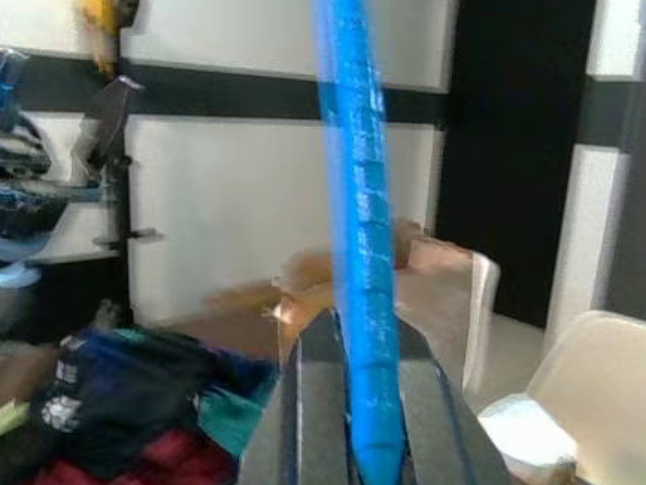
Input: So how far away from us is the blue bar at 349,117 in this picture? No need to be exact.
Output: ~10 cm
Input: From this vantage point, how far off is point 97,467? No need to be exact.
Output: ~47 cm
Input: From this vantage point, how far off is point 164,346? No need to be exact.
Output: ~58 cm
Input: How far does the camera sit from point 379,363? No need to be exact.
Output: ~8 cm
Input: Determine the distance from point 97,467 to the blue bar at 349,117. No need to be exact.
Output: ~47 cm
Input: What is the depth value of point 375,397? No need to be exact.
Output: ~8 cm
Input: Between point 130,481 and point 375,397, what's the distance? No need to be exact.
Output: ~47 cm
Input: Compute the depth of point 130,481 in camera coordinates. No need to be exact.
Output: ~48 cm
